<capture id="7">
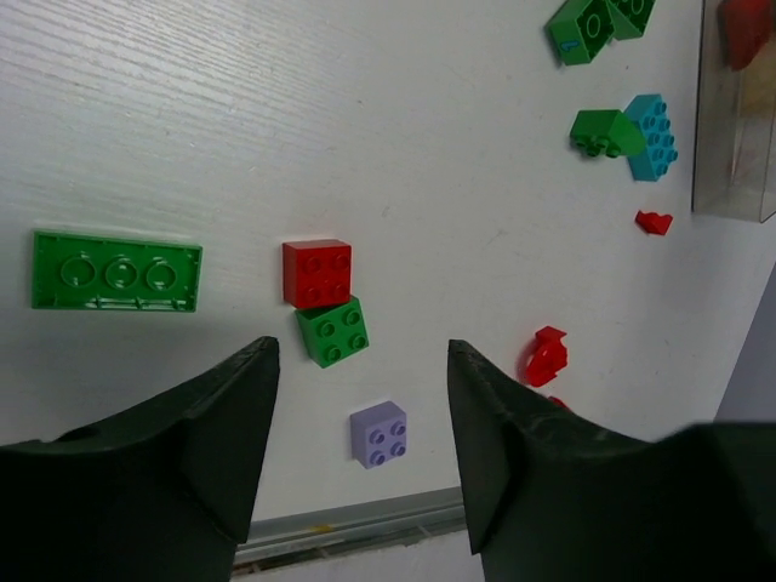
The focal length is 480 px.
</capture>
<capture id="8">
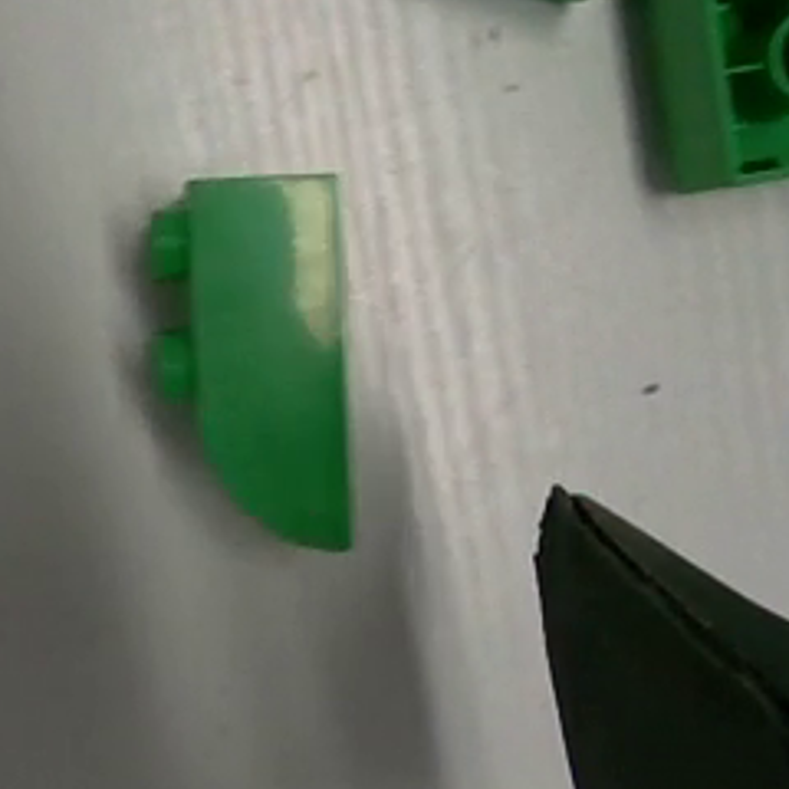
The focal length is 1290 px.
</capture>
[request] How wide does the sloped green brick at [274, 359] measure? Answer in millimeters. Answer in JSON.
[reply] {"value_mm": 25}
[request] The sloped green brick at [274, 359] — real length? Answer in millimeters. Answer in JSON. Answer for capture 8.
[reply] {"value_mm": 42}
